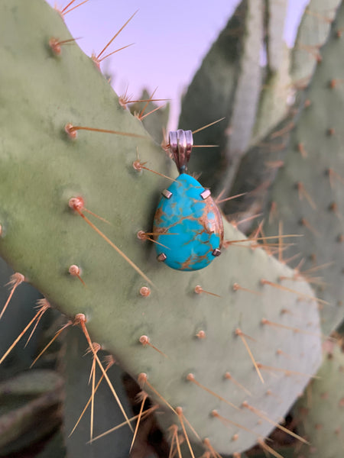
Q: How far away from the viewer does the metal setting located at <181, 147> sit?
A: ~134 mm
